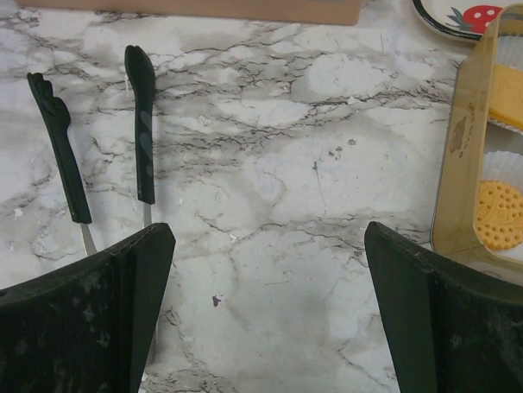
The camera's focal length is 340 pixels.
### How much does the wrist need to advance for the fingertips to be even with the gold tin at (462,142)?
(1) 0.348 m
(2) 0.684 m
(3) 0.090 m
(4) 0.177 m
3

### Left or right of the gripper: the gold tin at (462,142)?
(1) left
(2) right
2

